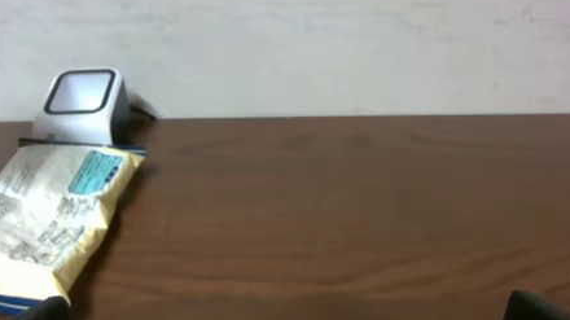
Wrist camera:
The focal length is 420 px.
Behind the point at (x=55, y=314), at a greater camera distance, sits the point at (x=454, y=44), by 472 mm.
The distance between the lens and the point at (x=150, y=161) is 499 mm.
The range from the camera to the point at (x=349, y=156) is 498 mm.
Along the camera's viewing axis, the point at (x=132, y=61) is 570 mm out.
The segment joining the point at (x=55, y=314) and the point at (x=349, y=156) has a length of 434 mm.
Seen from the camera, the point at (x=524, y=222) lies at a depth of 379 mm.
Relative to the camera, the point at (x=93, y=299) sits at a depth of 310 mm.
